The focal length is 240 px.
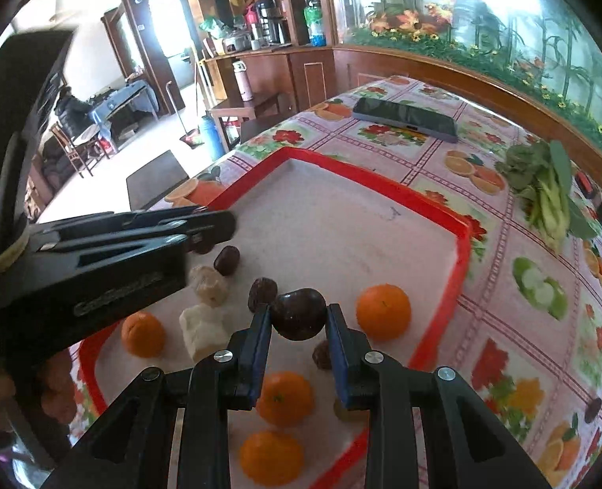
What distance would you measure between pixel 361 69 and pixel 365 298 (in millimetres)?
1299

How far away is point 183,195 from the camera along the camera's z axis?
25.3 centimetres

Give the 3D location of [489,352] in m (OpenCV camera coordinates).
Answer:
(0.139, 0.078, 0.126)

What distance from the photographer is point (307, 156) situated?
23.6cm

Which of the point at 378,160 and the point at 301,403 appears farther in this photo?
the point at 378,160

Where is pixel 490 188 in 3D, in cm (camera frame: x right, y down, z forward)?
(22.4, -6.6, 21.7)

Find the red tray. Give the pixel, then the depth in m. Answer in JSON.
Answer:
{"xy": [380, 181], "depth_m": 0.199}

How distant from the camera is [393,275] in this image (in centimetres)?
17.4

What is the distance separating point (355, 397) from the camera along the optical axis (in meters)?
0.064

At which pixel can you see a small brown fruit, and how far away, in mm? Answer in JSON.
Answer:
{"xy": [322, 355], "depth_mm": 135}

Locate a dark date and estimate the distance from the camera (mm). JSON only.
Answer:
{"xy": [262, 292], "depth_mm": 163}

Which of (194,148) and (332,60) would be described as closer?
(332,60)

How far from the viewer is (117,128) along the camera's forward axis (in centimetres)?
256.9

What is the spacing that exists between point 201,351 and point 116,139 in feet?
12.936

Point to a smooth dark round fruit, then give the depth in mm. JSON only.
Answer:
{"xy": [298, 314], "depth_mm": 111}

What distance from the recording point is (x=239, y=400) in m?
0.063

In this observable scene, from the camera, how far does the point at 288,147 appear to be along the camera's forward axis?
0.240 meters

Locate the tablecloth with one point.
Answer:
(507, 270)

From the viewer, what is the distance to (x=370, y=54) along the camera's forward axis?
34.90 inches

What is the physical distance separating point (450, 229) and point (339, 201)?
104mm

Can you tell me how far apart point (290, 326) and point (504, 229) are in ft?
0.757

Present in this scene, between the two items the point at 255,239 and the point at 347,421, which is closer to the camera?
the point at 347,421
